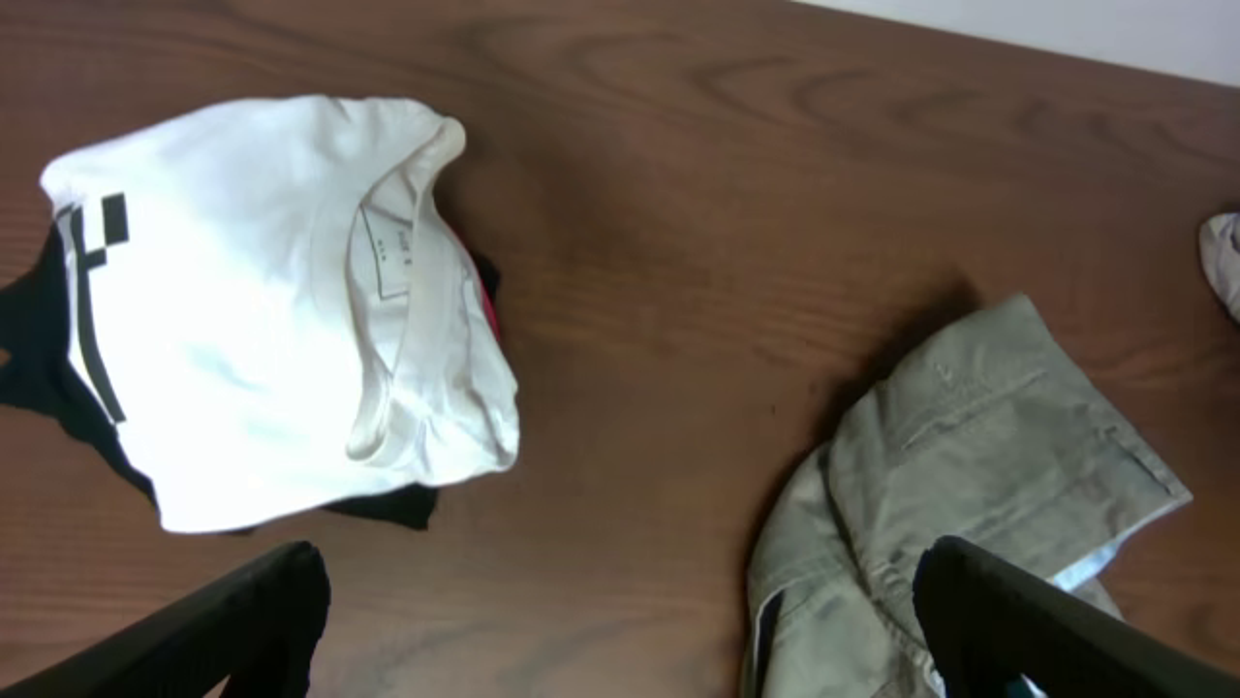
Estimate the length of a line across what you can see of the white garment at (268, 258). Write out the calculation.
Real size ~ 20.4 cm
Edges: (236, 101), (320, 505)
Apparent size = sqrt((320 - 236)**2 + (505 - 101)**2) = 413 px
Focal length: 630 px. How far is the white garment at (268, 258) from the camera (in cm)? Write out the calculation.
Distance from the camera = focal length * real size / apparent size = 630 * 20.4 / 413 = 31.1 cm
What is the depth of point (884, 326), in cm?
51.8
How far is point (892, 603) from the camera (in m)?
0.379
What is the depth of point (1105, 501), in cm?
38.4
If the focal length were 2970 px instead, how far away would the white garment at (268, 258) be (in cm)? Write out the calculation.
Distance from the camera = focal length * real size / apparent size = 2970 * 20.4 / 413 = 146.7 cm
